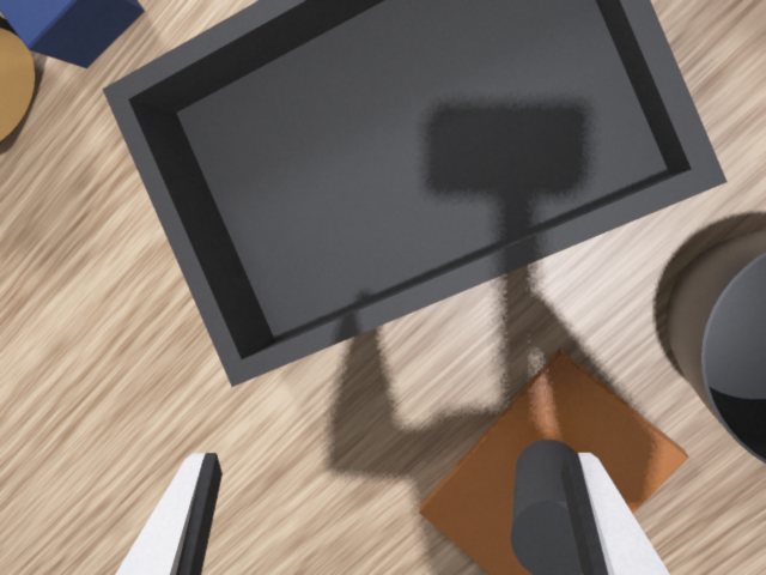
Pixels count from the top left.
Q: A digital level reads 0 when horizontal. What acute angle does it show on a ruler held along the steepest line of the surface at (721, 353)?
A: ~0°
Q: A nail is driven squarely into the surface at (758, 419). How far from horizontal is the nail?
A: ~4°
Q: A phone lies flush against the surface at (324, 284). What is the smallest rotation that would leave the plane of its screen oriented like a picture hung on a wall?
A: ~90°
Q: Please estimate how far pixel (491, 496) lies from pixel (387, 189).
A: ~5.5 in
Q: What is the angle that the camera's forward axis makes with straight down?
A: ~14°
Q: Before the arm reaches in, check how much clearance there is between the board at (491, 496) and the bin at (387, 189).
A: ~1.6 in
